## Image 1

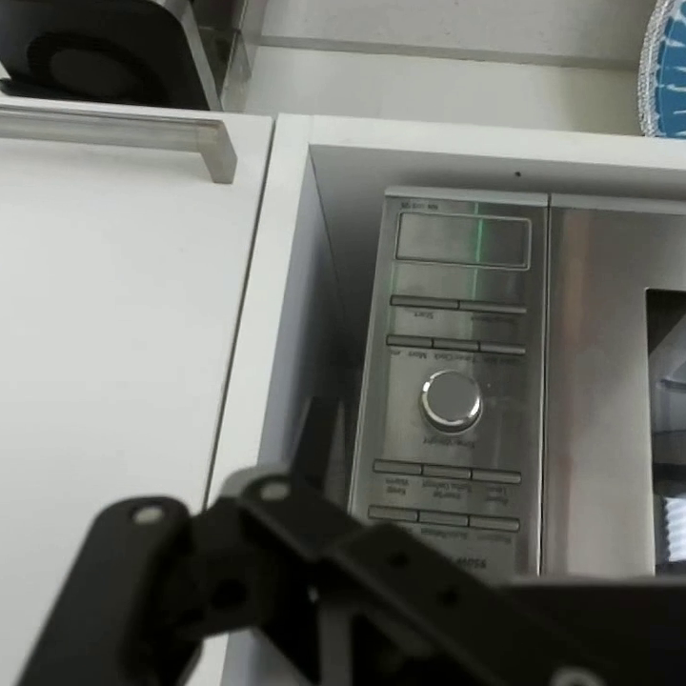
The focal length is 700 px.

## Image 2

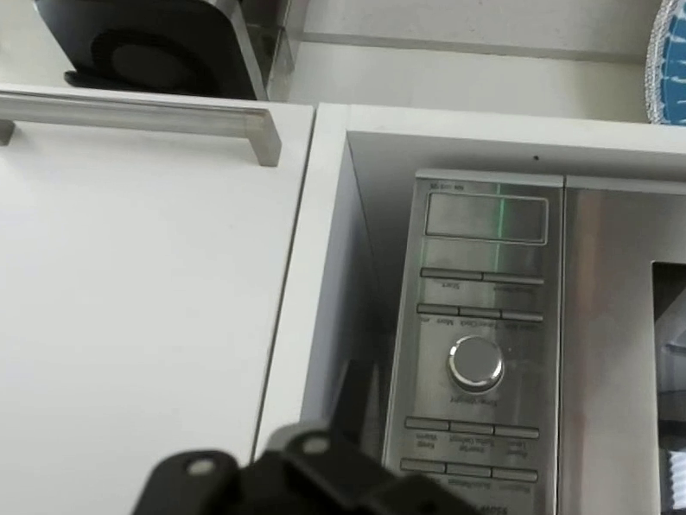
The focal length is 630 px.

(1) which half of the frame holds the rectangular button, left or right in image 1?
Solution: right
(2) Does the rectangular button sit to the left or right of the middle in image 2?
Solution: right
